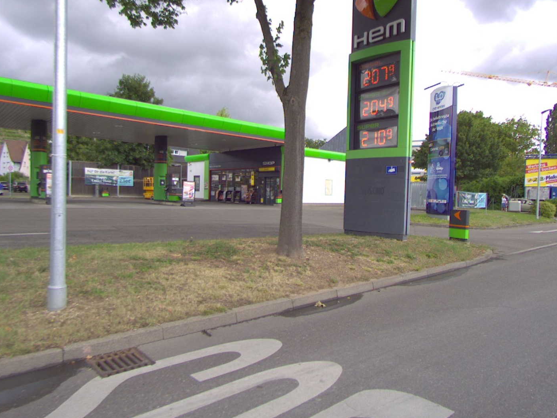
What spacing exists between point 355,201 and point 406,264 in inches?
155

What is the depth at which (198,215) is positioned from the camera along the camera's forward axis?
1673 cm

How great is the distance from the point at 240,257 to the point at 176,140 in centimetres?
2424

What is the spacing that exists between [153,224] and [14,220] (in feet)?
12.8

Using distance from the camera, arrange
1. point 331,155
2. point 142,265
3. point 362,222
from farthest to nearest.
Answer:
point 331,155 > point 362,222 > point 142,265

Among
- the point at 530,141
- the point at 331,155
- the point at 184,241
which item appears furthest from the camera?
the point at 530,141

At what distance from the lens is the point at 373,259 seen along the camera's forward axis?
27.2 ft

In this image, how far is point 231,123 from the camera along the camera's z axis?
82.1 feet

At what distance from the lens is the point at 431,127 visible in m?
24.2

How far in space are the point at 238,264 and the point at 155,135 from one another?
880 inches

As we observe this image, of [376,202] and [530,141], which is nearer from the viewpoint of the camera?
[376,202]

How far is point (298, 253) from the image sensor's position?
7.65 metres

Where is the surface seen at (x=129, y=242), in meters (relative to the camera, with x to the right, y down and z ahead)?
(-3.14, 0.67, 8.24)

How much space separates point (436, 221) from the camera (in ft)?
67.4

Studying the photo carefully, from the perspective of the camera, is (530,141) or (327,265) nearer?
(327,265)

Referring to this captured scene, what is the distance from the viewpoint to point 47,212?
14.4m

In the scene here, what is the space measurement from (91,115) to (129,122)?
7.30 feet

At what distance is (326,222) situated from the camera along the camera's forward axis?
682 inches

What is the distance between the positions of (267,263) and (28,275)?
373 cm

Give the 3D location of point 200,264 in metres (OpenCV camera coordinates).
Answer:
(-1.36, 0.92, 6.81)

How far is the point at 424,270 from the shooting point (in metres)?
8.26

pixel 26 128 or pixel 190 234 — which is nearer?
pixel 190 234

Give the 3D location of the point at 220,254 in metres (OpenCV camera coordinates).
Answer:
(-1.13, 0.86, 7.62)
